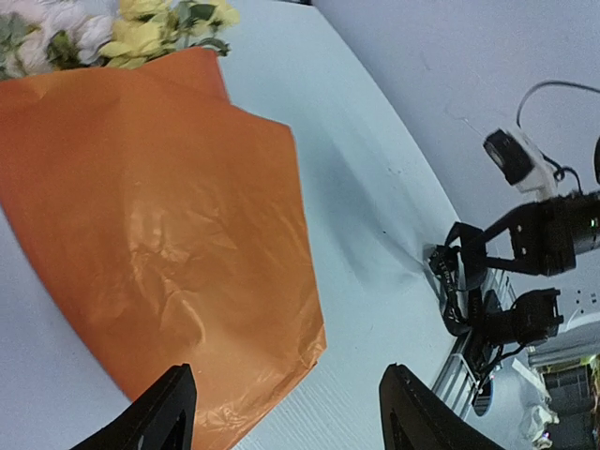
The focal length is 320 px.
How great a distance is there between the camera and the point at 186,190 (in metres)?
0.23

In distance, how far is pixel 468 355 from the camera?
0.43 metres

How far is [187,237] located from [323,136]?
28.0 cm

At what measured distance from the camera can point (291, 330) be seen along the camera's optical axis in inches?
10.19

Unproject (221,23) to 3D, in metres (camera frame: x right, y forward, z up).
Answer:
(-0.100, 0.391, 0.279)

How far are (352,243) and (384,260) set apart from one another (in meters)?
0.06

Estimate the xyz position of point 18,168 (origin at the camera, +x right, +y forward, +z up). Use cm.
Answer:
(-20.4, 17.5, 3.8)

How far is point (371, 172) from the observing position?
1.551 feet

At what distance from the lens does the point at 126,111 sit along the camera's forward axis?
20.3 centimetres

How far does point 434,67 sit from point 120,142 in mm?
590

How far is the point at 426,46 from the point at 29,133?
2.144 ft

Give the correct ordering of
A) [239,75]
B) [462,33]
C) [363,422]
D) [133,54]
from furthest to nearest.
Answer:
[462,33] > [239,75] > [363,422] > [133,54]

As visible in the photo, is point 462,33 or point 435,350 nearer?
point 435,350

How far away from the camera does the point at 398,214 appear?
0.47m

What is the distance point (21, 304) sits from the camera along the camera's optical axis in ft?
0.57

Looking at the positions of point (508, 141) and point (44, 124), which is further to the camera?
point (508, 141)

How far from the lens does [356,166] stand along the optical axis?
455 millimetres

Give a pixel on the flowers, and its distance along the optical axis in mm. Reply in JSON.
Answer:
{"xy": [131, 33], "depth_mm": 229}
